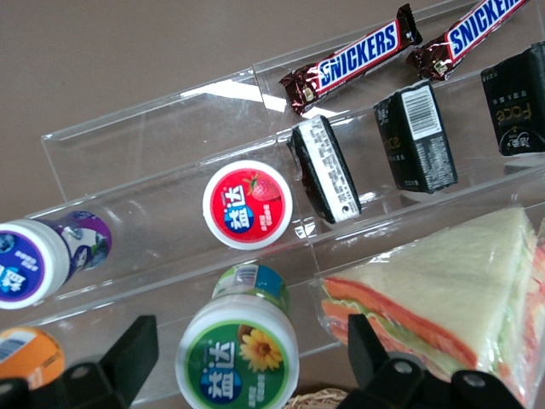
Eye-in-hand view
Going by the photo, to move the red-lidded bottle at (x=249, y=204) to where the blue-lidded bottle at (x=34, y=260) is, would you go right or left? -> left
Tell me the name of whichever is farther from the gripper's fingertips, the wrapped triangular sandwich or the small white green-lidded gum bottle at (x=238, y=351). -> the wrapped triangular sandwich
Picture-wise, does getting the wrapped triangular sandwich to the red-lidded bottle at (x=249, y=204) require moving it down or up? -> up
To drag the blue-lidded bottle at (x=34, y=260) across to the small white green-lidded gum bottle at (x=238, y=351), does it go up or down in the image? -> down
